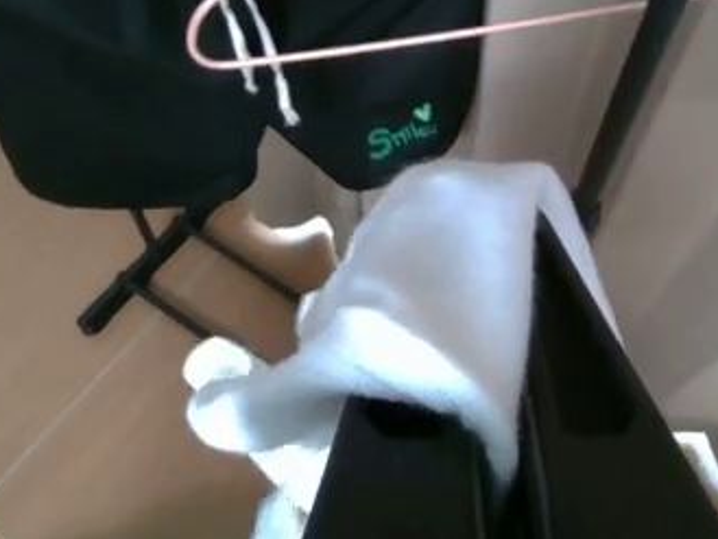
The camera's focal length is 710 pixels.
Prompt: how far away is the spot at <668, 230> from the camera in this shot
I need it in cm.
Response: 89.5

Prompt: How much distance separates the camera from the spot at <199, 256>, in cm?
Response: 150.3

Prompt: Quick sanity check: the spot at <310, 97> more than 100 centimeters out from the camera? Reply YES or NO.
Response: NO

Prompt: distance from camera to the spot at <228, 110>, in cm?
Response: 75.1

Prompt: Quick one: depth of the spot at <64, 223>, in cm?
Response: 154.9

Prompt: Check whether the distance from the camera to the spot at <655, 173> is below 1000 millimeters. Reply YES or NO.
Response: YES

